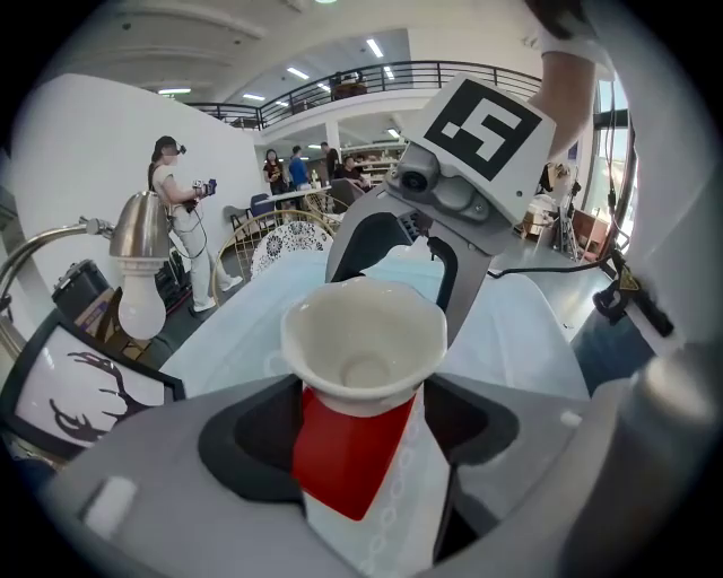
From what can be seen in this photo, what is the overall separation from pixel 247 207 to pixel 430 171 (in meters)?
3.715

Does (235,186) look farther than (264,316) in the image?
Yes

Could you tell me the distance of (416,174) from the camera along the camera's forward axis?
109 millimetres

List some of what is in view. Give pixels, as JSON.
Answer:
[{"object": "tray", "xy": [345, 457]}, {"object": "cup", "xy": [364, 346]}]

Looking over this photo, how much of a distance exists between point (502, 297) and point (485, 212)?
228 mm

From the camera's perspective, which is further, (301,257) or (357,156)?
(357,156)

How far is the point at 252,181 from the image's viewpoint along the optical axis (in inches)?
102.75

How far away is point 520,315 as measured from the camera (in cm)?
22.0

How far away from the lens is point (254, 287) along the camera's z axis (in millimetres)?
339

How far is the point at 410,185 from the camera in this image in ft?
0.384

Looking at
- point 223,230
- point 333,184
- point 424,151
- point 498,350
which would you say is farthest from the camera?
point 223,230

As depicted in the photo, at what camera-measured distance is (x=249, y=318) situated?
26.4cm

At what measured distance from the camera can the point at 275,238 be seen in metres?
0.700

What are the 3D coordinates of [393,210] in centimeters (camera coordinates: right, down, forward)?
(2.6, -6.9, 13.6)

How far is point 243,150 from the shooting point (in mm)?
2223

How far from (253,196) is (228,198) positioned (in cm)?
49.1

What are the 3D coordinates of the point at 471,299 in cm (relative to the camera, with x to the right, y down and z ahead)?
(8.5, 0.7, 12.0)

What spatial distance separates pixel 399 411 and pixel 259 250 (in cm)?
80.5
